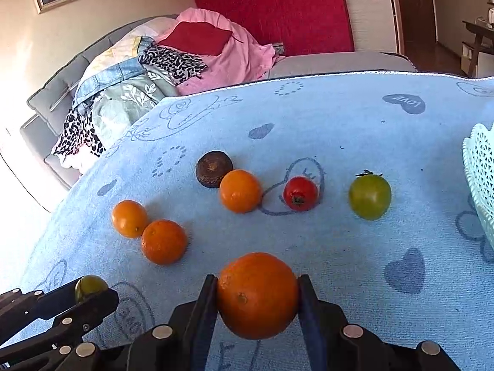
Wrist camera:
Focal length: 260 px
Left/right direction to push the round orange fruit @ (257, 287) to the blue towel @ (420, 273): right.
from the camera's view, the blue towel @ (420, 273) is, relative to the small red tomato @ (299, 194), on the right.
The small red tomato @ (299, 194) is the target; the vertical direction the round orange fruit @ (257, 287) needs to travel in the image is up.
